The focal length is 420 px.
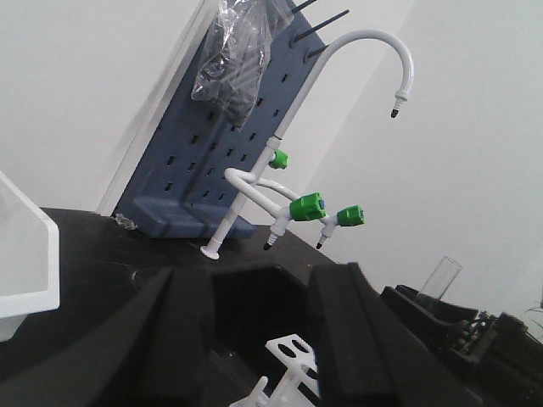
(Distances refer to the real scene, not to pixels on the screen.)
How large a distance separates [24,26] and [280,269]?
0.75 m

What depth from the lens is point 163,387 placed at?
72 millimetres

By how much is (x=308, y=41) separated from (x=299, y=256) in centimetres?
61.0

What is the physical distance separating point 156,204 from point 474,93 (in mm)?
1009

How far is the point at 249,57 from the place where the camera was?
761mm

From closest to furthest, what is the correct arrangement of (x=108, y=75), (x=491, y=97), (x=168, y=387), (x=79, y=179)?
1. (x=168, y=387)
2. (x=108, y=75)
3. (x=79, y=179)
4. (x=491, y=97)

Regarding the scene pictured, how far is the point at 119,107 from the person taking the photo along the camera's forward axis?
2.255ft

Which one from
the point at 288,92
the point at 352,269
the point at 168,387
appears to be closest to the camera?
the point at 168,387

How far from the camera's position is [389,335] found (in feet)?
0.28

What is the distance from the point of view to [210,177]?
944 mm

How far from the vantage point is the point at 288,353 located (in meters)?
0.45

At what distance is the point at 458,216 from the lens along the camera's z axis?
125.1 cm

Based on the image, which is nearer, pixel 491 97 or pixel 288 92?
pixel 288 92

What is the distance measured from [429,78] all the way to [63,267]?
1198mm

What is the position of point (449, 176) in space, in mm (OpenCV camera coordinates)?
(583, -26, 1272)

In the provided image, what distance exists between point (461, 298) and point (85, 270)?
109.1 centimetres

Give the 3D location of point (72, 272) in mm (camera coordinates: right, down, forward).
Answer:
(-243, 115, 552)

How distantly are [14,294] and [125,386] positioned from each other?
37.8 centimetres

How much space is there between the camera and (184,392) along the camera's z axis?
7.1cm

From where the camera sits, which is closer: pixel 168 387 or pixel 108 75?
pixel 168 387

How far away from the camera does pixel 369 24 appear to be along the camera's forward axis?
1.22m

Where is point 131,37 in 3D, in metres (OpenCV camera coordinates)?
(-0.192, -0.225, 0.640)

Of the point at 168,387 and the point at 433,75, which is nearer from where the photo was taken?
the point at 168,387
